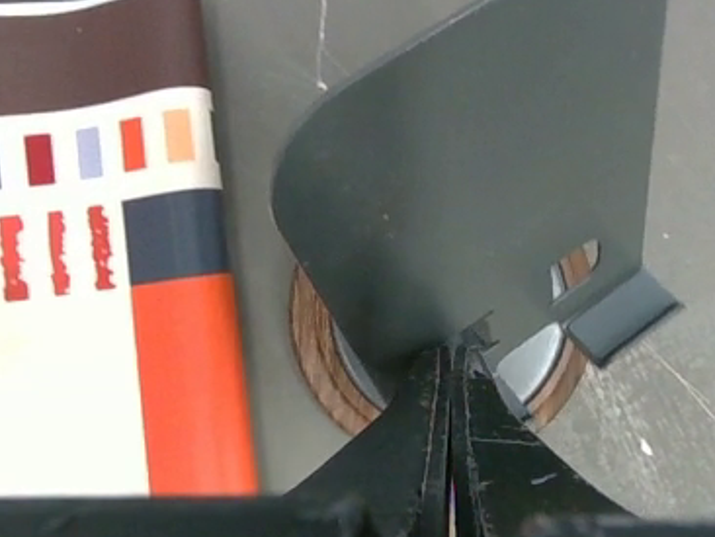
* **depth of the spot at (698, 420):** 241 millimetres
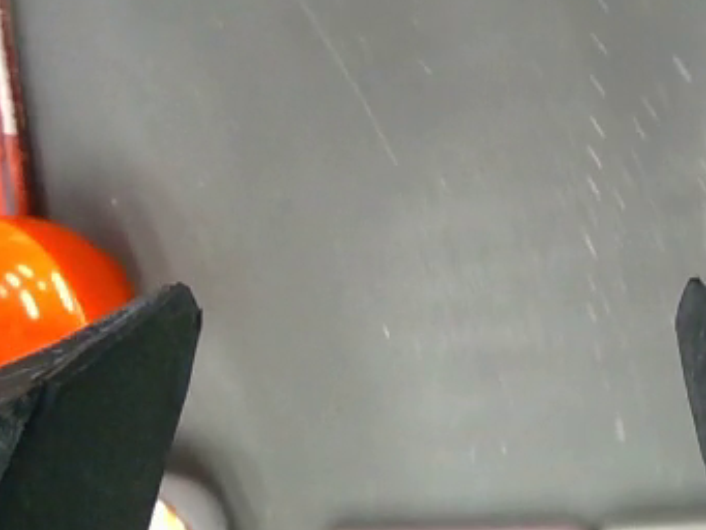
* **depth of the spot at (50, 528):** 103 millimetres
